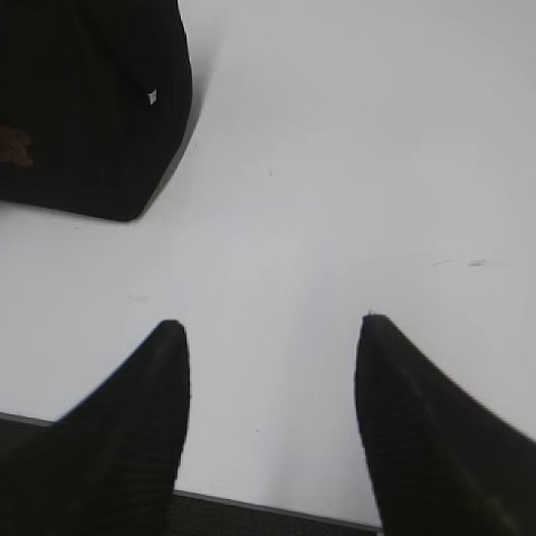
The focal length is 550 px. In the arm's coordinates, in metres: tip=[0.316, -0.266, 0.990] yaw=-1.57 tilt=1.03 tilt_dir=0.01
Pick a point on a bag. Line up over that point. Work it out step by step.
Bag: pixel (89, 112)
Spot straight below the gripper: (275, 523)
Error right in the picture ≈ -0.117 m
Error up in the picture ≈ 0.228 m
Picture right, in the arm's axes = (cos(yaw), sin(yaw)) = (cos(-1.57), sin(-1.57)) = (0.001, -1.000)
Picture up, in the arm's axes = (-sin(yaw), cos(yaw)) = (1.000, 0.001)
Move = error right × picture right + error up × picture up = -0.117 × (0.001, -1.000) + 0.228 × (1.000, 0.001) = (0.228, 0.117) m
New position = tip + move = (0.316, -0.266) + (0.228, 0.117) = (0.544, -0.149) m
Length of the move = √(0.228² + 0.117²) = 0.256 m
Lined up before the move (within 0.02 m)? 0.256 ≥ 0.02, so no
